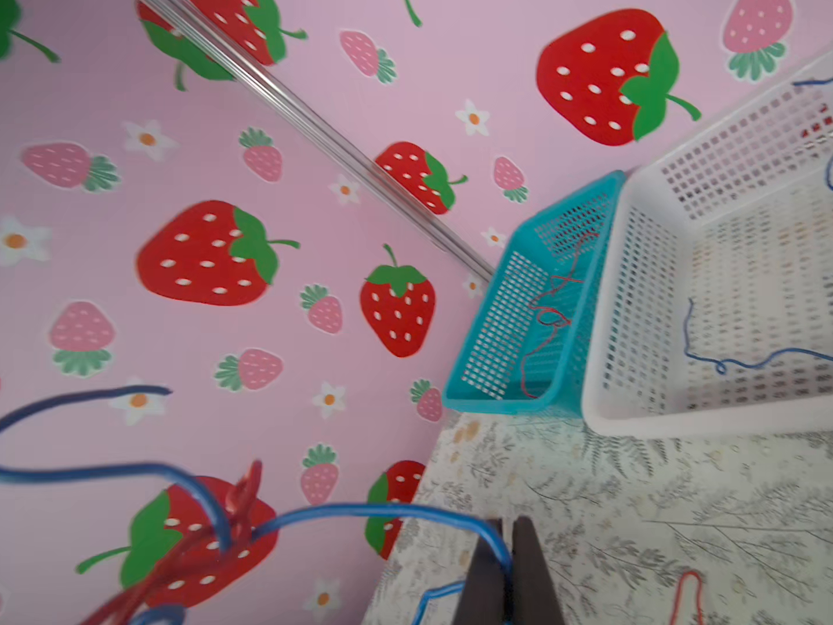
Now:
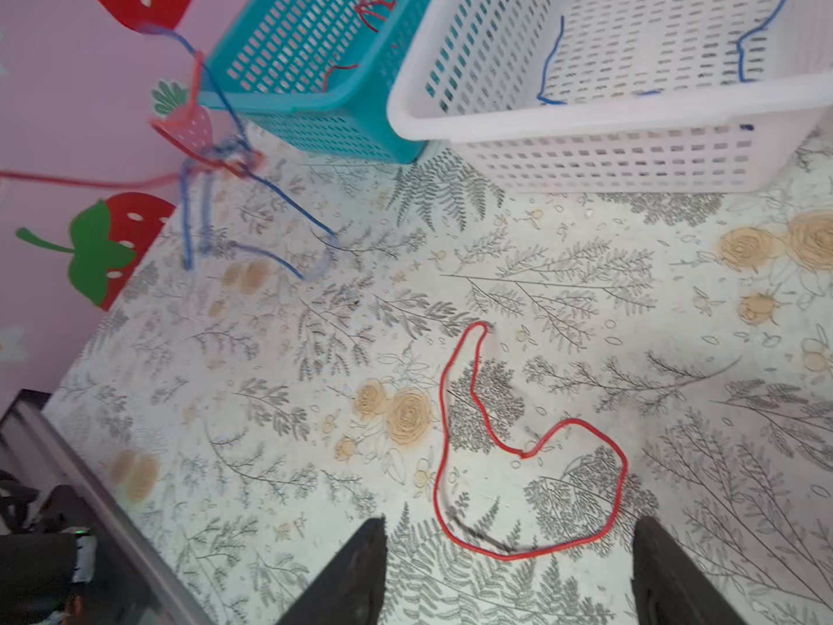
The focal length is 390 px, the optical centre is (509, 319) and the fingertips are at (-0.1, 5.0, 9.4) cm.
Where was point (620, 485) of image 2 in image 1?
out of view
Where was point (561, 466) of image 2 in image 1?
out of view
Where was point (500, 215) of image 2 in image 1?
[681, 459]
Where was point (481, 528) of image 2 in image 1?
out of view
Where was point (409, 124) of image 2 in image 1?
[602, 424]
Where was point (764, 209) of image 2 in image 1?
out of view
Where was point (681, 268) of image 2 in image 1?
out of view
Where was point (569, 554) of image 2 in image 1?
out of view
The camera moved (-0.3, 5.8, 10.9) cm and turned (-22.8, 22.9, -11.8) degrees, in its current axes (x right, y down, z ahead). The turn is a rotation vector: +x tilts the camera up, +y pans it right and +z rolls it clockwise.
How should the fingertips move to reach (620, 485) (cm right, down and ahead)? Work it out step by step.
Match in image 1: out of view, so can't triangulate
Depth by eye ≈ 20.8 cm
Right of the camera ≈ 5.9 cm
Down from the camera ≈ 8.3 cm
From the fingertips = (right, down, depth) − fingertips = (5.9, 8.3, 20.8) − (-0.1, 5.0, 9.4) = (6.0, 3.3, 11.4) cm
Would the fingertips close on that exact spot? no
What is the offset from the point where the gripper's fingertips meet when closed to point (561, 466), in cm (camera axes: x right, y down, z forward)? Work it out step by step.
Match in image 1: out of view, so can't triangulate
Depth by eye ≈ 23.5 cm
Right of the camera ≈ 3.1 cm
Down from the camera ≈ 8.3 cm
From the fingertips = (right, down, depth) − fingertips = (3.1, 8.3, 23.5) − (-0.1, 5.0, 9.4) = (3.2, 3.3, 14.1) cm
Would the fingertips close on that exact spot? no
